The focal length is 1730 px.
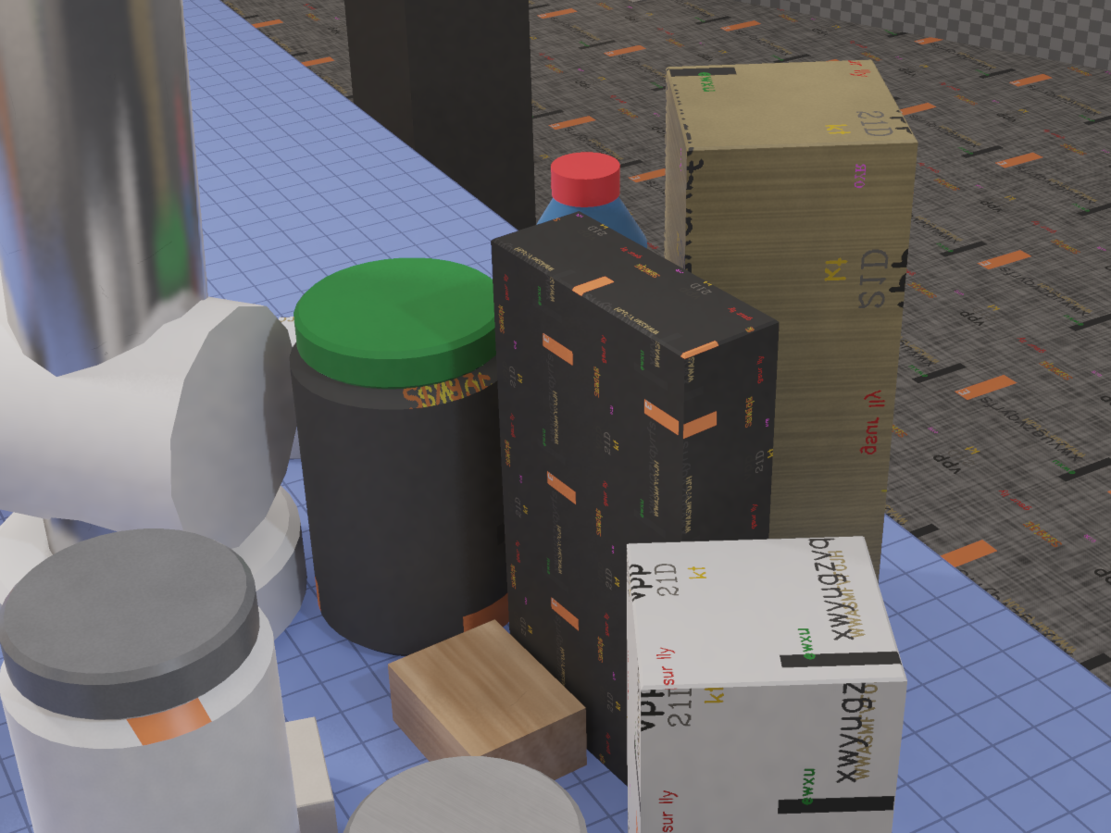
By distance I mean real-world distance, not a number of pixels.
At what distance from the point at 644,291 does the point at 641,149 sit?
2.375 m

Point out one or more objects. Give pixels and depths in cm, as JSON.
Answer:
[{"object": "box", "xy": [617, 440], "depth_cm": 52.8}, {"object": "jar", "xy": [402, 451], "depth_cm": 60.6}]

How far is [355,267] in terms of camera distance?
647 millimetres

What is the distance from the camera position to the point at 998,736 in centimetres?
61.6

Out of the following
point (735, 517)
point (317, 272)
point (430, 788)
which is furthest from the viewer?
point (317, 272)

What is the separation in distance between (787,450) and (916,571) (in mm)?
139

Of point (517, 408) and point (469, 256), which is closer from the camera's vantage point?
point (517, 408)

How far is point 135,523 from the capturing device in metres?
0.614

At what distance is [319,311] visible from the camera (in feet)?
2.028

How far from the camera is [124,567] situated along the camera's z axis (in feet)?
1.511

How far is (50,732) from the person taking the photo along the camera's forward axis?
1.422 feet

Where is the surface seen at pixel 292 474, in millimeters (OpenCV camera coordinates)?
(-117, 26, 773)

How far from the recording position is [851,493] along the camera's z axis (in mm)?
600

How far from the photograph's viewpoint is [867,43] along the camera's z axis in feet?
10.741

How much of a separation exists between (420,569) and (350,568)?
0.028m

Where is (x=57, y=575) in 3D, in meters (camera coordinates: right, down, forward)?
(-0.132, 0.042, 0.459)

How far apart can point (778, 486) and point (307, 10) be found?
3.100 meters

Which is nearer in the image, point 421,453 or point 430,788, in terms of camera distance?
point 430,788
